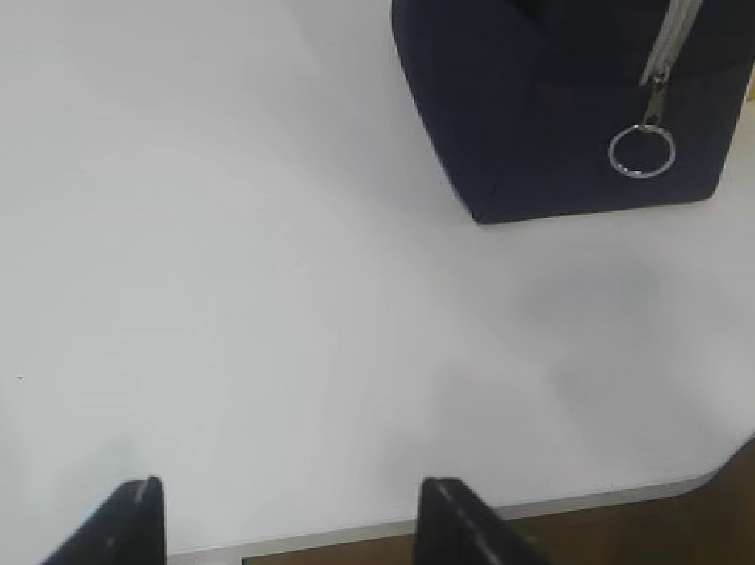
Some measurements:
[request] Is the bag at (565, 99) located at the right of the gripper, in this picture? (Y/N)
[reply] Y
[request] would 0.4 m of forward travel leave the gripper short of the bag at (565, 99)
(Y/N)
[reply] N
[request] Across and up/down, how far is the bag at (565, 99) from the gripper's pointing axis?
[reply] right: 0.133 m, up: 0.046 m
